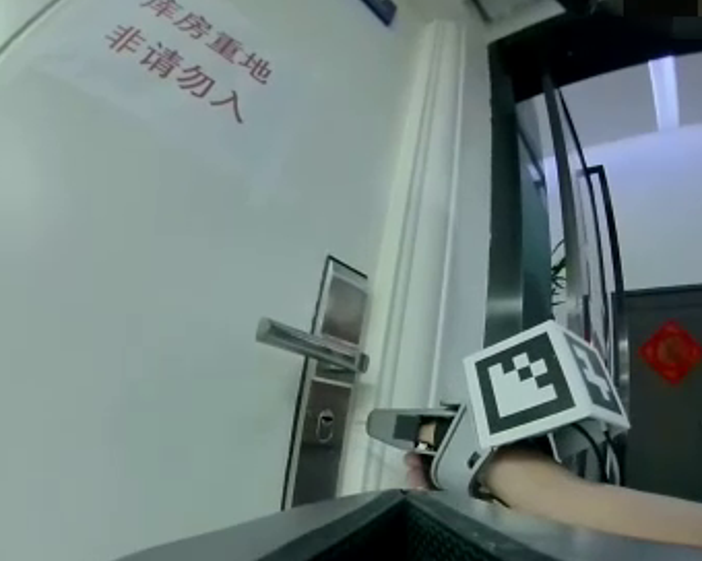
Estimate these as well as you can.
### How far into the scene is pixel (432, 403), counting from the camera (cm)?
40.8 cm.

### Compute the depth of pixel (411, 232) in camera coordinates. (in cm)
48.2 cm.

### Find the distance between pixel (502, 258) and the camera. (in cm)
66.5 cm.

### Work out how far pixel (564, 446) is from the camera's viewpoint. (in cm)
15.7 cm.

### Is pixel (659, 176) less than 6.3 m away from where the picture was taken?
Yes.

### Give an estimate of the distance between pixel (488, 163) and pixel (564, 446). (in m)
0.799 m.

